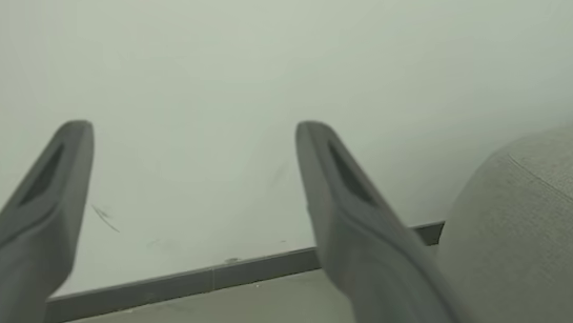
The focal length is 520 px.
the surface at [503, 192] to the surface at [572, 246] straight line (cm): 10
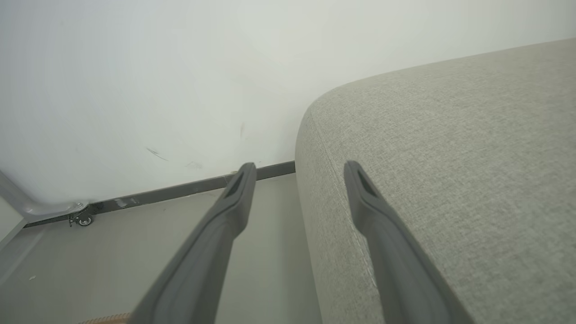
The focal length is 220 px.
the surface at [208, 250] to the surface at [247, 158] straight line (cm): 66
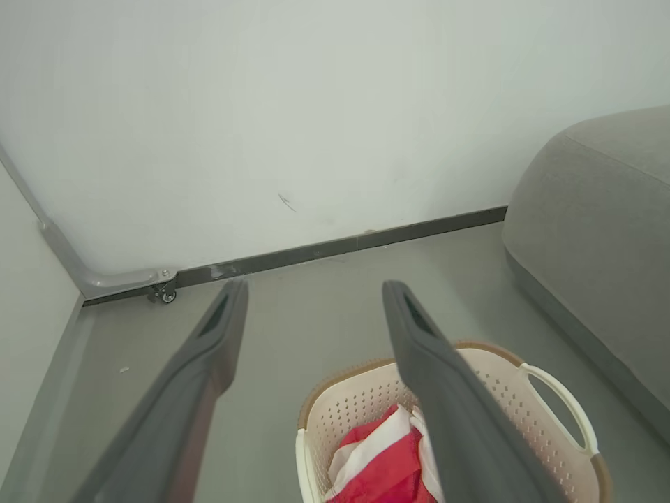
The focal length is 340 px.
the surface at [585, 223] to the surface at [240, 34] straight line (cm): 64
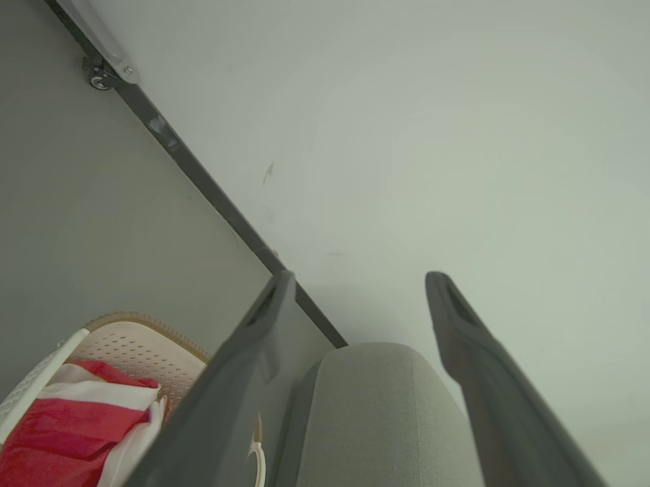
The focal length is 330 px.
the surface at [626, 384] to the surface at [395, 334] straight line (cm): 88
